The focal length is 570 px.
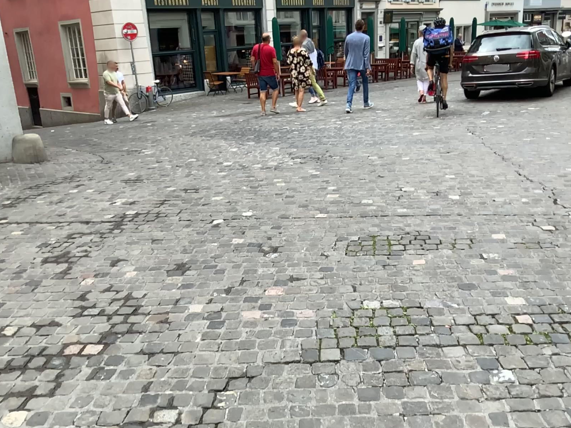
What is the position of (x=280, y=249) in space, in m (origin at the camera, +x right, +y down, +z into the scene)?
(-0.04, 0.25, 4.07)

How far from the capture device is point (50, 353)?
2.90m

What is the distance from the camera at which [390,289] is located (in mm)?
3319

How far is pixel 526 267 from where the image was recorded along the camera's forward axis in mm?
3456

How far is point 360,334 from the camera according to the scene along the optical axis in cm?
285

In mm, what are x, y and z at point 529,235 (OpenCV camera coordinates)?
(1708, 151, 3988)

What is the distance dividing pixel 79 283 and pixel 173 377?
4.66ft

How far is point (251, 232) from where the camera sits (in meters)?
4.44

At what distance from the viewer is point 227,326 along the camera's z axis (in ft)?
9.93

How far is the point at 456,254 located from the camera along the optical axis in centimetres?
374

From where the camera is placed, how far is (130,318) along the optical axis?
3.20 metres

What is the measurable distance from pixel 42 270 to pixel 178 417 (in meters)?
2.15

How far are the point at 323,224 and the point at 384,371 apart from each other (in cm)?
208

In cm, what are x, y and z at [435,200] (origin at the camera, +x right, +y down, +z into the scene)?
(131, -11, 494)

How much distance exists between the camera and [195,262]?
394 cm

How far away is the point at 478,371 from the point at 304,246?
182 centimetres
